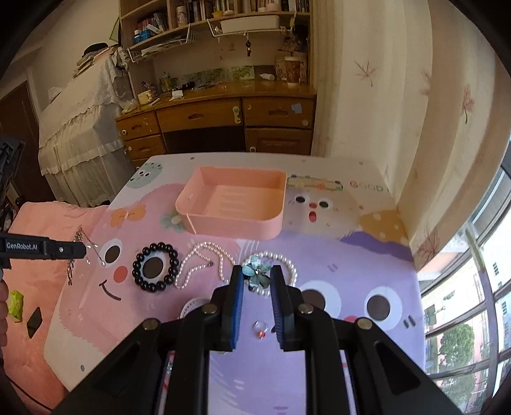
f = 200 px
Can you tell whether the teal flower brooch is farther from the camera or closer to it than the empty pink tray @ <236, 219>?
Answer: closer
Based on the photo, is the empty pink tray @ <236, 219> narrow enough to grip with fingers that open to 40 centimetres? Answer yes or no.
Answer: yes
